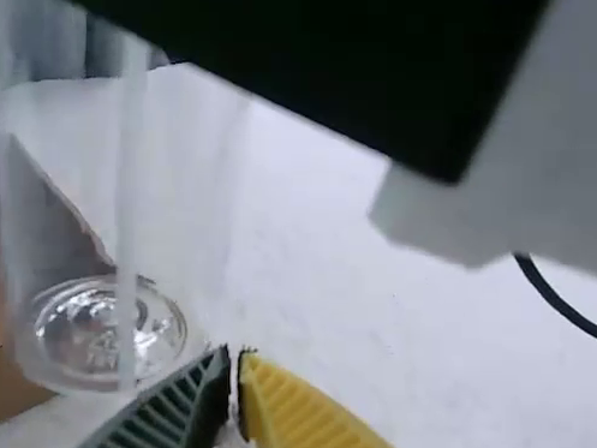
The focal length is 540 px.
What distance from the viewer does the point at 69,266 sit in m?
0.326

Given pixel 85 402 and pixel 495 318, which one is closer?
pixel 85 402

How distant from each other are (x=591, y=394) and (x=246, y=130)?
0.353 m

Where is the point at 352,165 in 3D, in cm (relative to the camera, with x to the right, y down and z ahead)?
(5.0, -5.4, 50.8)

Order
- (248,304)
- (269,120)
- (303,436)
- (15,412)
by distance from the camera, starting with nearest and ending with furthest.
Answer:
(303,436) → (15,412) → (248,304) → (269,120)

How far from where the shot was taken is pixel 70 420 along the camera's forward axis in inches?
9.62

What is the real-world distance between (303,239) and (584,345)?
20.3 centimetres

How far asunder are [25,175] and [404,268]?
0.273m

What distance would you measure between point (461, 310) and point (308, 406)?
0.940ft

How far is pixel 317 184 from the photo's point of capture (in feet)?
1.522

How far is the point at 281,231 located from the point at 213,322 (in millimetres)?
103

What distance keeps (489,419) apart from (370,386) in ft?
0.233

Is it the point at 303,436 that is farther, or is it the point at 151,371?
the point at 151,371

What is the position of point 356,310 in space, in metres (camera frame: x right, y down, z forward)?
(0.037, 0.056, 0.348)

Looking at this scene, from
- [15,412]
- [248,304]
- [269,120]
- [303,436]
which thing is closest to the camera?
[303,436]

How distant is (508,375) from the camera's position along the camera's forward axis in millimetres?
334

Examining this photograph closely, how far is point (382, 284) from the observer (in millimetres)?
375

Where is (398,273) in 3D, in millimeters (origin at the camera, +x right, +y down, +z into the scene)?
(71, 35, 390)

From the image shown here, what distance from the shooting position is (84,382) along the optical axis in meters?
0.261

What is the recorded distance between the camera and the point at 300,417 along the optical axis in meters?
0.104

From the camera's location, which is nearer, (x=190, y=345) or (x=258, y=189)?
(x=190, y=345)

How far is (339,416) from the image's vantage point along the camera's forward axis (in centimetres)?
10.2

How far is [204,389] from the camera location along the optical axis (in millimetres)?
108
